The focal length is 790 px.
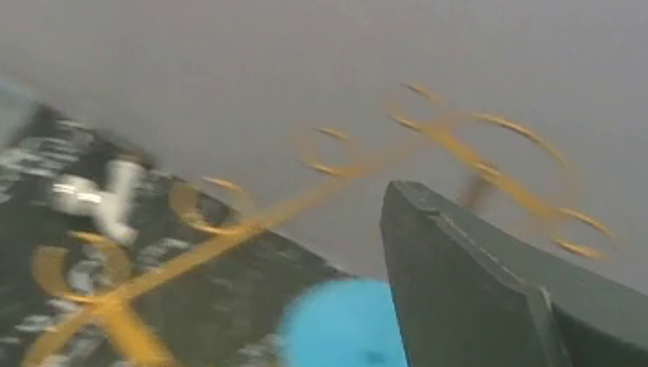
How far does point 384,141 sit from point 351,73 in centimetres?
7.2

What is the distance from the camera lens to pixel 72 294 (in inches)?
27.90

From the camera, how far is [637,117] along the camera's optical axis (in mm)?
631

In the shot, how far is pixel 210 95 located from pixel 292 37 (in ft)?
0.390

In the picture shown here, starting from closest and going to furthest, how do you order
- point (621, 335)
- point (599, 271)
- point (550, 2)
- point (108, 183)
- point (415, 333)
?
point (621, 335) → point (415, 333) → point (550, 2) → point (599, 271) → point (108, 183)

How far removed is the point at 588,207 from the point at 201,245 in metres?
0.352

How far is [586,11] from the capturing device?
1.951ft

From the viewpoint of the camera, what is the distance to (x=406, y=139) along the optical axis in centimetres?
71.8

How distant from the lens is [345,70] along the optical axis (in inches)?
27.40

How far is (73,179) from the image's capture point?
2.484 ft

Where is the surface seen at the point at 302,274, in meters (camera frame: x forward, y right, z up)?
(0.808, -0.026, -0.089)

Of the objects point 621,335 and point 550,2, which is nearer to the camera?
point 621,335

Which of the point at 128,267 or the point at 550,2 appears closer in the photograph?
the point at 550,2

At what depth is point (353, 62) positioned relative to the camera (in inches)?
27.19

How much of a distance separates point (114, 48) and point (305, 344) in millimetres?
522

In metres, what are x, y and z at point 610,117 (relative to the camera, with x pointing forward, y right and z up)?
(0.639, 0.213, 0.052)

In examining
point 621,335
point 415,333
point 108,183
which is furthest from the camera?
point 108,183

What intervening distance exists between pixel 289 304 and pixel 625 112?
13.46 inches

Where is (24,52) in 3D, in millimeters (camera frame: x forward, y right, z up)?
(830, -332, 144)

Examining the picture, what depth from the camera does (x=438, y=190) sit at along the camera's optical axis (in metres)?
0.737

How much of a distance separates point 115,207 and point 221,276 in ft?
0.406

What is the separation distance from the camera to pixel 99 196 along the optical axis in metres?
0.763
